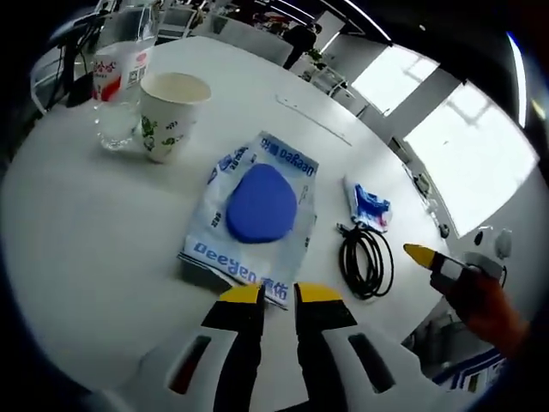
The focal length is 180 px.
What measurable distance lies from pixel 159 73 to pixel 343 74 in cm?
489.3

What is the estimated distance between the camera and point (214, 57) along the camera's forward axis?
16.21 inches

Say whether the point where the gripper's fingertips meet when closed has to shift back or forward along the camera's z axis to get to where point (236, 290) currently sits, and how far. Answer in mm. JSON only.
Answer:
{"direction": "back", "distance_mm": 31}

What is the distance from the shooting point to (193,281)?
12.4 centimetres

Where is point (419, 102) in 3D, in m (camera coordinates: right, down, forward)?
(2.355, -1.720, 1.993)

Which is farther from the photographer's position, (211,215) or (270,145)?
(270,145)

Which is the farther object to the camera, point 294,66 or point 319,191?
point 294,66

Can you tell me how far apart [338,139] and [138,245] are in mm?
532

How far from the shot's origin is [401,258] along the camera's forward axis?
34.4cm

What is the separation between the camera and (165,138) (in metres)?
0.133

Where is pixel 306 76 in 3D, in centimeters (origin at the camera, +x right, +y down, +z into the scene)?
(51.9, -248.6, 286.6)

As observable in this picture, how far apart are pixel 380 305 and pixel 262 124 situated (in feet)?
1.214

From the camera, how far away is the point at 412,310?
0.268 meters

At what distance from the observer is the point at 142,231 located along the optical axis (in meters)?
0.118

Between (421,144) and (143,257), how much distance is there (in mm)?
3137

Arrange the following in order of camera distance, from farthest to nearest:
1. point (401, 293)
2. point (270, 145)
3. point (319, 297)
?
point (401, 293)
point (270, 145)
point (319, 297)

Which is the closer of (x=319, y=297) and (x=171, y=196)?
(x=319, y=297)

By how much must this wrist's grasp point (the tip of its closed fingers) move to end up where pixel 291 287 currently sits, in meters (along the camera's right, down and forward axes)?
(0.013, 0.026, 0.031)

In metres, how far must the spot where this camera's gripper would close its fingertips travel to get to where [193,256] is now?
0.061

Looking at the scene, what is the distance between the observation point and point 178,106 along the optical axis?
0.109 meters

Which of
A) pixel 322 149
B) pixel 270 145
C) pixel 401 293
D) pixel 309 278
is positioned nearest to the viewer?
pixel 309 278

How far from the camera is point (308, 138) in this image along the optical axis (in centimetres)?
37.5

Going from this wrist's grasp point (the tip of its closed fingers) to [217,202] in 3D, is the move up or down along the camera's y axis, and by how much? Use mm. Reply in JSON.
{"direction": "up", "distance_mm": 53}

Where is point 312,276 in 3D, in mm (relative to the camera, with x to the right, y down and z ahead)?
(36, 80, 189)

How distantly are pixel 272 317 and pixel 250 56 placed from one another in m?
0.967

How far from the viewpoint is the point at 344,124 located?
2.172 ft

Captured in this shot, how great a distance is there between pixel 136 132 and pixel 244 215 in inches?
6.69
